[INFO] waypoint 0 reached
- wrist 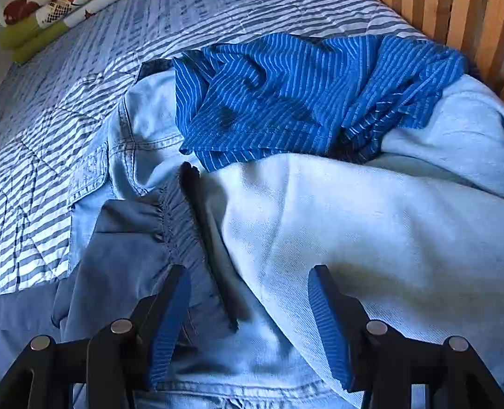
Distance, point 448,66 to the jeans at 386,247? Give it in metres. 0.109
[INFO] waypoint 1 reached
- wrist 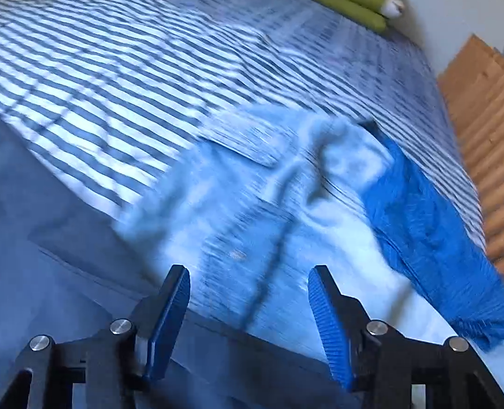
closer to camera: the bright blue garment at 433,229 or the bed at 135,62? bright blue garment
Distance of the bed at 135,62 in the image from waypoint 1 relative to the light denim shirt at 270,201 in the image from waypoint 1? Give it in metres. 0.256
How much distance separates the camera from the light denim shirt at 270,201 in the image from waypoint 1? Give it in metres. 0.223
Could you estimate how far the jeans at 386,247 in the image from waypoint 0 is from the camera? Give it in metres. 0.103
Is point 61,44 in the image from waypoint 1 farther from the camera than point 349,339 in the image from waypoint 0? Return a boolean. True
